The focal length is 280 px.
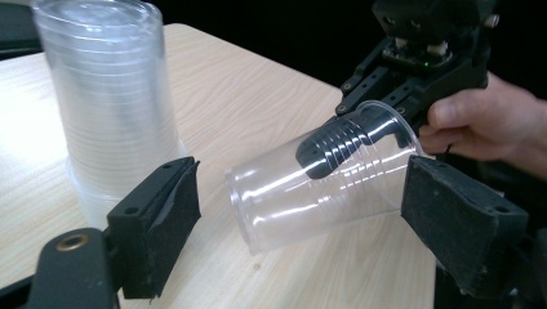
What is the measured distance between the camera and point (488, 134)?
0.653 feet

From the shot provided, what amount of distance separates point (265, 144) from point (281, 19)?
685 mm

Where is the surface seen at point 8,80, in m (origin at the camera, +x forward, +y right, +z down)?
(0.359, -0.342, -0.096)

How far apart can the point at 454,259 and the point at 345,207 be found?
0.256ft

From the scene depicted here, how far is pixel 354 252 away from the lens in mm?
276

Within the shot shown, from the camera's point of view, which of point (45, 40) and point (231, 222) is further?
point (231, 222)

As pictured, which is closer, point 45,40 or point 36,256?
point 45,40

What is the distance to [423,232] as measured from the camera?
0.296ft

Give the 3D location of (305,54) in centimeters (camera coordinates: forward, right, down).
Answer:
(91.6, 10.3, -32.9)

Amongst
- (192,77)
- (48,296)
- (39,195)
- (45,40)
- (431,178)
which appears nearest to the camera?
(48,296)

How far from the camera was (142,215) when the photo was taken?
68mm

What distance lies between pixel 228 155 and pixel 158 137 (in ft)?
0.61

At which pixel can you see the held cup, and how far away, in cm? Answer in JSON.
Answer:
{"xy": [323, 187], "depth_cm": 15.0}

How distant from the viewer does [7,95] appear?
337mm

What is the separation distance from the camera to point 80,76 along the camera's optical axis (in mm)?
123

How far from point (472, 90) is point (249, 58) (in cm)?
45.5

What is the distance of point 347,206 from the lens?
15.3 centimetres

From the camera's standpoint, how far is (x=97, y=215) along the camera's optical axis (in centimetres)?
17.5
